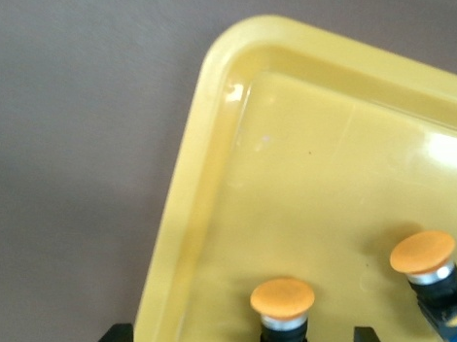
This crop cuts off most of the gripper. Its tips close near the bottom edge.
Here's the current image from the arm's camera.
Prompt: The gripper needs to line up with the round yellow-capped button at 423,252; what side-to-side move does that take?
A) left by 10.3 centimetres
B) right by 10.3 centimetres
Response: B) right by 10.3 centimetres

Prompt: With a tolerance of 4.2 centimetres, is the gripper pointed at the yellow tray at 329,147?
A) No
B) Yes
Response: A) No

Prompt: remaining gripper advance to the round yellow-capped button at 423,252?
A) 50.2 centimetres
B) 25.3 centimetres
C) 12.7 centimetres
D) 6.4 centimetres
Response: D) 6.4 centimetres

